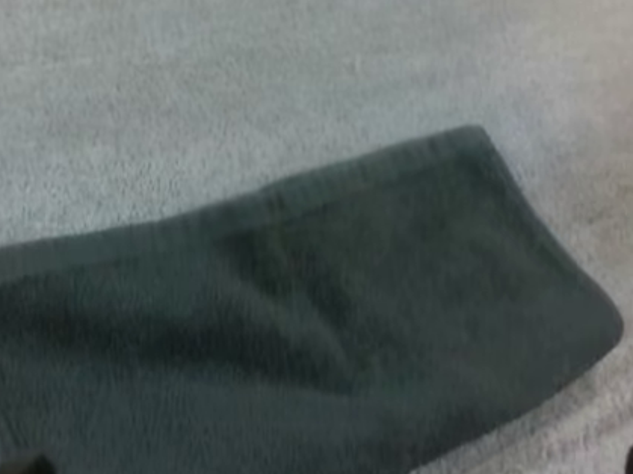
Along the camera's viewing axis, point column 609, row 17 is 22.0 inches out.
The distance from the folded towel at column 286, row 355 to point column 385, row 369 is 1.8 inches.
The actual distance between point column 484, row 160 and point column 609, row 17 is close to 6.5 inches.
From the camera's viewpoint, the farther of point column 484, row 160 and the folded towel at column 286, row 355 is point column 484, row 160.
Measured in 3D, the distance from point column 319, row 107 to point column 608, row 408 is 7.6 inches.
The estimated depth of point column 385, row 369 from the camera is 15.1 inches.
